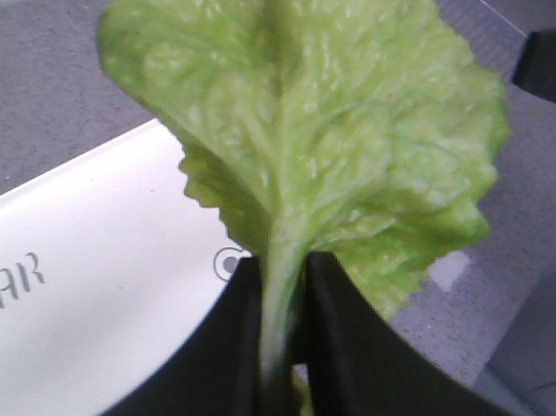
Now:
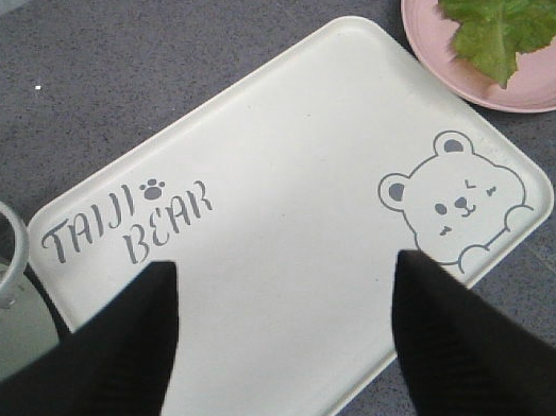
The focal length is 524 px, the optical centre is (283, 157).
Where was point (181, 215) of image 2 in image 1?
[10, 289]
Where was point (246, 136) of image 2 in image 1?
[88, 209]
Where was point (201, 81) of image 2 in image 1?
[43, 151]
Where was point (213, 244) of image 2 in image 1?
[45, 319]
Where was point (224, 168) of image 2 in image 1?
[63, 240]
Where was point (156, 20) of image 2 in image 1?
out of view
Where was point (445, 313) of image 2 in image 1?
on the gripper
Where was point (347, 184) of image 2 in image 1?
[186, 258]
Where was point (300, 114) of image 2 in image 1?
[144, 190]
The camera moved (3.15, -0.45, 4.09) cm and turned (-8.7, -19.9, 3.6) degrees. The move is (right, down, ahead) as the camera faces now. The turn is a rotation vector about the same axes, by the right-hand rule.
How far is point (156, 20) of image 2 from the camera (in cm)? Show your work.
Match in image 1: out of view, so can't triangulate
Estimated depth ~ 54.1 cm
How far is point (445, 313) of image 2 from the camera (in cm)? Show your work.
Match in image 1: it moves with the camera, so can't triangulate
Estimated depth ~ 8.9 cm
